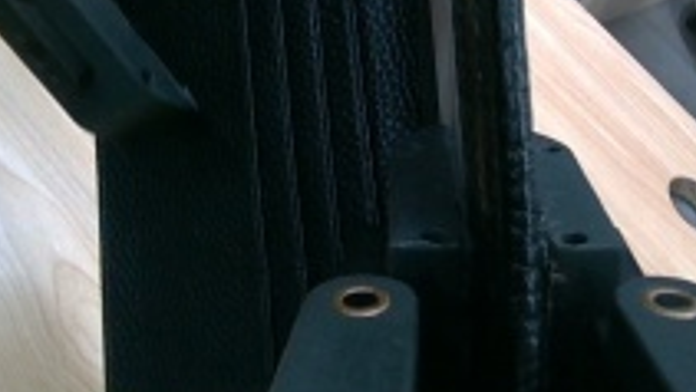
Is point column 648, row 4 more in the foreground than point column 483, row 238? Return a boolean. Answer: False
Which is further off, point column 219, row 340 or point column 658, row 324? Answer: Point column 219, row 340 is more distant.
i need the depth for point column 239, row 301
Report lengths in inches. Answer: I'd say 7.0 inches.
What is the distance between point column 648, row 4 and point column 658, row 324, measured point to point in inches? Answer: Around 79.4 inches.
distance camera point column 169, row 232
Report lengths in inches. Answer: It's roughly 7.5 inches from the lens.
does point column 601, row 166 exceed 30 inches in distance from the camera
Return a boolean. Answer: False
